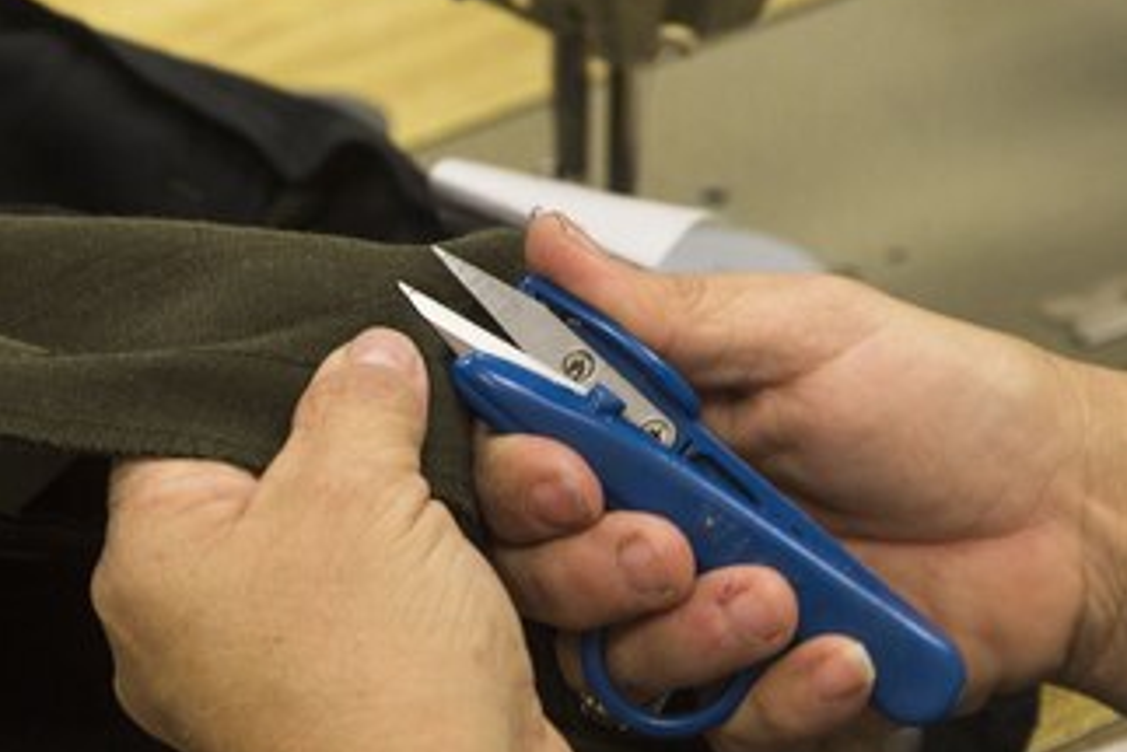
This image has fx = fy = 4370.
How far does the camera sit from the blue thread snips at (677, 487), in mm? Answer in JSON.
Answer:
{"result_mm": 732}
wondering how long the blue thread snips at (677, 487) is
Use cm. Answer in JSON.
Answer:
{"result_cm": 11.7}
